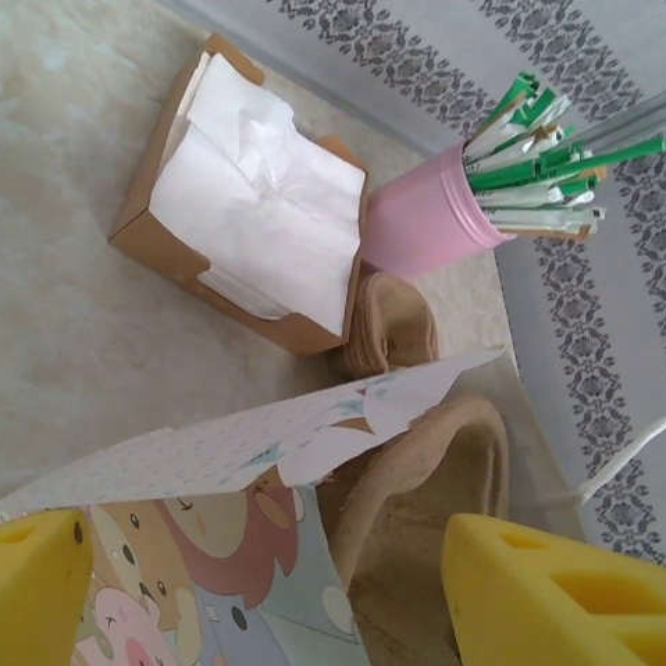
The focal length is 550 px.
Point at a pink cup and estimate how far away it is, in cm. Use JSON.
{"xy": [428, 223], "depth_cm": 51.3}
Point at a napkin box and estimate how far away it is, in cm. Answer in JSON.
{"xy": [141, 237], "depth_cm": 39.1}
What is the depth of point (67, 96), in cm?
41.8
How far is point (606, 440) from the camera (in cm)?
76.6
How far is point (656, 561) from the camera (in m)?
0.70
